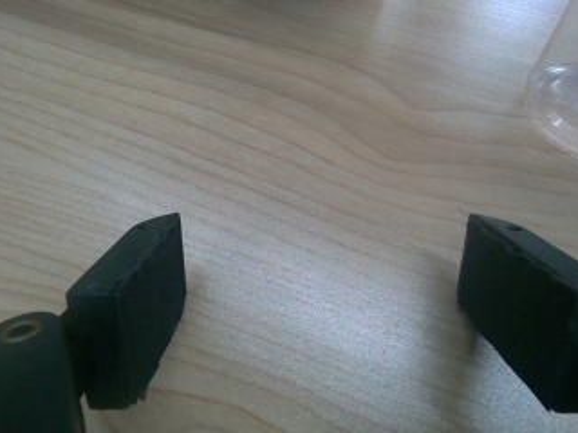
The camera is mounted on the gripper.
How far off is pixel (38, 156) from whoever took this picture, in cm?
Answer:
12.8 centimeters.
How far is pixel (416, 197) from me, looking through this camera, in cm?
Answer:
12.0 centimeters.
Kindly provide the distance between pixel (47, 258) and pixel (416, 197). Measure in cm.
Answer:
10.9 centimeters.
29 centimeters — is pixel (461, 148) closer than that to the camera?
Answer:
Yep.
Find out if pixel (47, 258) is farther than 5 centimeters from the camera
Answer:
Yep.
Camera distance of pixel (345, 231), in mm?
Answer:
114 millimeters.
